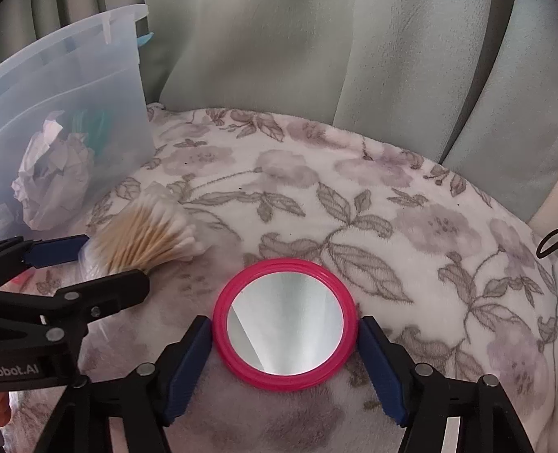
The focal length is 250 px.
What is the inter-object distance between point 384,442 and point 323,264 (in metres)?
0.10

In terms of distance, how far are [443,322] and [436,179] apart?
13.7 centimetres

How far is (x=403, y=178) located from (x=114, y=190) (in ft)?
0.85

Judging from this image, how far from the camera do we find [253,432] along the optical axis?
77mm

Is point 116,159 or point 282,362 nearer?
point 282,362

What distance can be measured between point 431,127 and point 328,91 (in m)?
0.10

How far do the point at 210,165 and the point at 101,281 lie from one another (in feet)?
0.48

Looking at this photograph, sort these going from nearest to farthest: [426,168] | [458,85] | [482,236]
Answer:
[458,85]
[482,236]
[426,168]

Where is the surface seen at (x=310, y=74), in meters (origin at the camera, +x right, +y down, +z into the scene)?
(0.030, -0.148, 0.210)

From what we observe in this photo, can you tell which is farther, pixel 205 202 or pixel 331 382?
pixel 205 202

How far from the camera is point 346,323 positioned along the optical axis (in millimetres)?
109

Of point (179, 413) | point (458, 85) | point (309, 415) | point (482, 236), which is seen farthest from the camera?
point (482, 236)

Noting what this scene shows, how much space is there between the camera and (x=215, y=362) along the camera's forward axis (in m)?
0.10

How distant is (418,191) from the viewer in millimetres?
184

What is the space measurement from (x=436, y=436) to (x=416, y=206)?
16.4 cm

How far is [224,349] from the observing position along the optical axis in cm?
10.2

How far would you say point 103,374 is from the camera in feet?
0.29

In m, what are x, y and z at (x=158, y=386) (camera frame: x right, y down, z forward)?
(-0.040, 0.051, 0.063)

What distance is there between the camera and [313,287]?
124mm

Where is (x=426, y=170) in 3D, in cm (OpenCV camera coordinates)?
(13.1, -5.3, 19.4)

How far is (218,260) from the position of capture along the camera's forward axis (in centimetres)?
14.1

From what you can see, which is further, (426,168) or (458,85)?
(426,168)

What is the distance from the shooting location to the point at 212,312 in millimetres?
118
